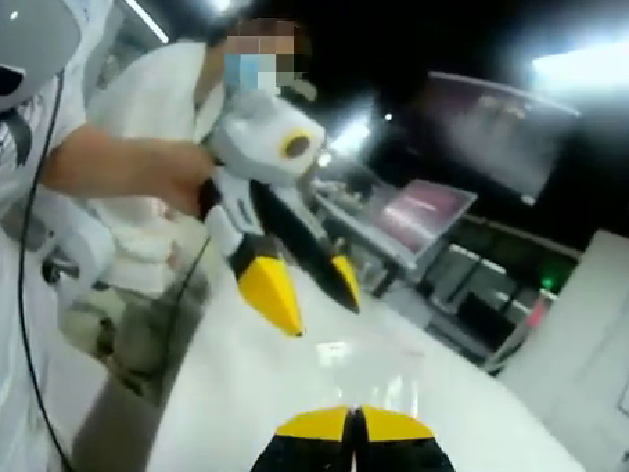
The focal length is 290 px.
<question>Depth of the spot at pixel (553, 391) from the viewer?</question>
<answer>About 159.0 cm.</answer>
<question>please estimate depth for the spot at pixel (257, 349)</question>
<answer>About 22.6 cm.</answer>
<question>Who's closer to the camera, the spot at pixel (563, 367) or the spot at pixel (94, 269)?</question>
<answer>The spot at pixel (94, 269).</answer>
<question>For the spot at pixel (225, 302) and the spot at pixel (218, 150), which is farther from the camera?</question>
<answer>The spot at pixel (225, 302).</answer>
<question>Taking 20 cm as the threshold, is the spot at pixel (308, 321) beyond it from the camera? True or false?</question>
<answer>True.</answer>
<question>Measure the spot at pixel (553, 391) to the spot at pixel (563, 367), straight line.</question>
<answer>About 22.7 cm.</answer>
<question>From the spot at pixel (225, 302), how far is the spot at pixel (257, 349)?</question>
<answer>About 6.1 cm.</answer>
